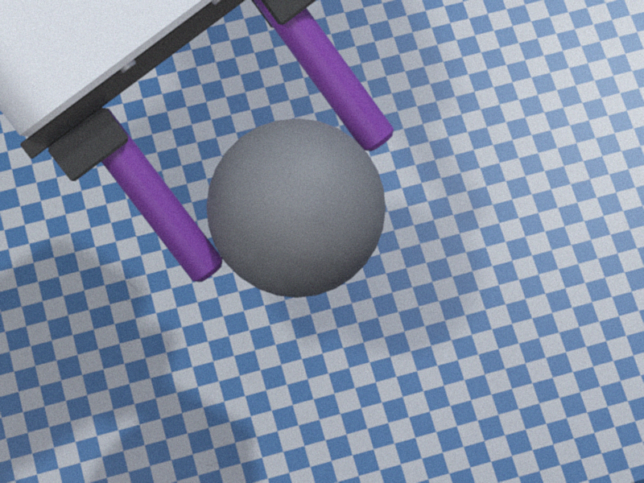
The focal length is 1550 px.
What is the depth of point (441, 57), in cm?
64.3
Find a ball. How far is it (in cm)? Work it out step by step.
Position in the image: (295, 208)
Opposite edges: (233, 144), (358, 269)
Size in the image = sqrt((358 - 233)**2 + (269 - 144)**2) = 177 px
Actual size ~ 5.5 cm
Distance from the camera = focal length * actual size / size in the image = 1550 * 5.5 / 177 = 48.2 cm
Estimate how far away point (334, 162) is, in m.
0.470
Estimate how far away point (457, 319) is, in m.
0.603
